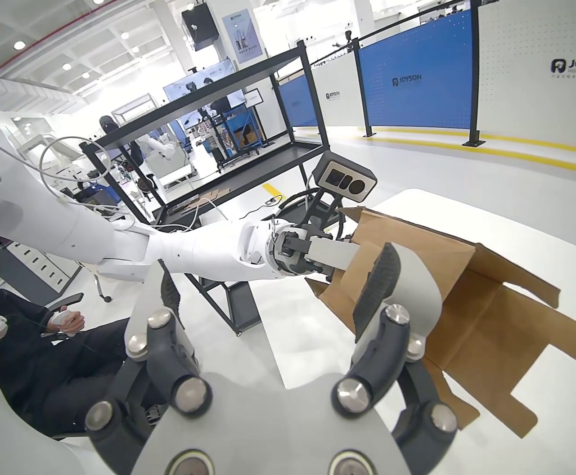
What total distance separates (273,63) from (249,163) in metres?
0.45

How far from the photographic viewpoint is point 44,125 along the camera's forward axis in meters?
3.27

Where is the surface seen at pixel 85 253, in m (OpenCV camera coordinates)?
(-0.298, 0.023, 0.326)

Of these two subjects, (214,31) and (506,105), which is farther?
(214,31)

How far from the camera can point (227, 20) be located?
96.14 inches

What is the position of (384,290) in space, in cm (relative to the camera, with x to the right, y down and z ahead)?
(4.2, 2.1, 8.6)

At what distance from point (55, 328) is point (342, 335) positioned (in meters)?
0.89

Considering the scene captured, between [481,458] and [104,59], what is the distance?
608.3 cm

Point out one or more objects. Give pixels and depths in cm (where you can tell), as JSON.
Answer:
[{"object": "black shelf rack", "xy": [271, 163], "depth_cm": 90.4}, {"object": "carton", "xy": [455, 287]}]

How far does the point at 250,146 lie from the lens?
3117 mm

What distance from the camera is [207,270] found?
381 mm

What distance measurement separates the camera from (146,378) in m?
0.08

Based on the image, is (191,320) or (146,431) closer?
(146,431)

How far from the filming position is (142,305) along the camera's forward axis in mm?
88

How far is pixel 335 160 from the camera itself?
9.37 inches

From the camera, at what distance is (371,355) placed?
67 mm

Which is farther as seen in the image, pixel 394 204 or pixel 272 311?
pixel 394 204

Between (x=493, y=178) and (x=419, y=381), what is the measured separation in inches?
81.11
